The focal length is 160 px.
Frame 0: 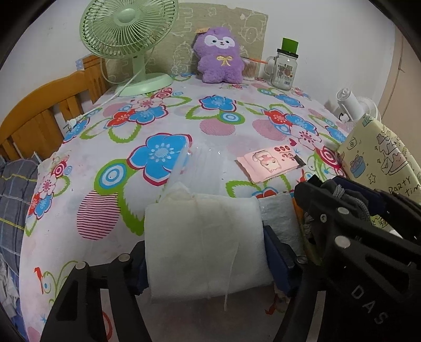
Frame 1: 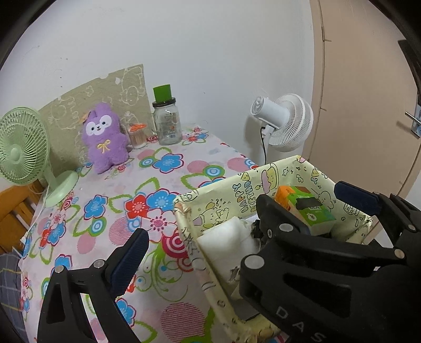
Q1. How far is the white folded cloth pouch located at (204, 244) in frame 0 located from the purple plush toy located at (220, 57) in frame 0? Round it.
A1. 18 inches.

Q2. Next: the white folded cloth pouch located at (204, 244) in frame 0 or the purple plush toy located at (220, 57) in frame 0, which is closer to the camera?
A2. The white folded cloth pouch.

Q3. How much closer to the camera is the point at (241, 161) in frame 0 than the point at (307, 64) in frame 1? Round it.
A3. 21 inches.

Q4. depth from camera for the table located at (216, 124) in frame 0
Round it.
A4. 9 inches.

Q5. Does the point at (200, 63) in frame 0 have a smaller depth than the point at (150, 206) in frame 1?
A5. No.

